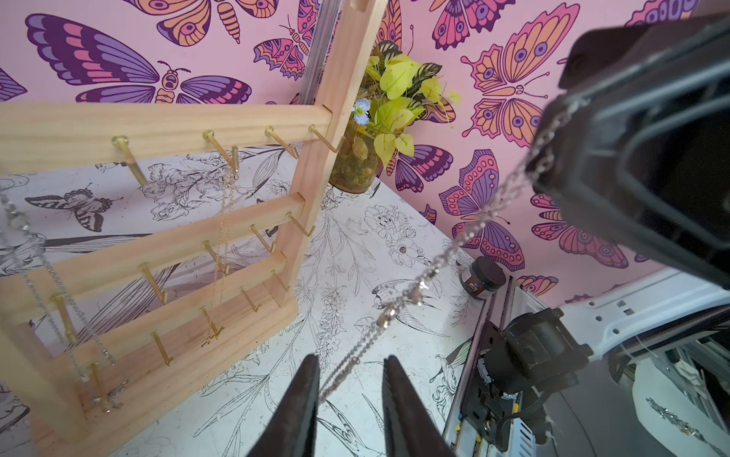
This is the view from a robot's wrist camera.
> What is the fingertip distance to the crossbar at [51, 135]? Roughly is fine.
15cm
> How far off is the wooden stand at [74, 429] from the hand's fingertips? Roughly is fine.
27cm
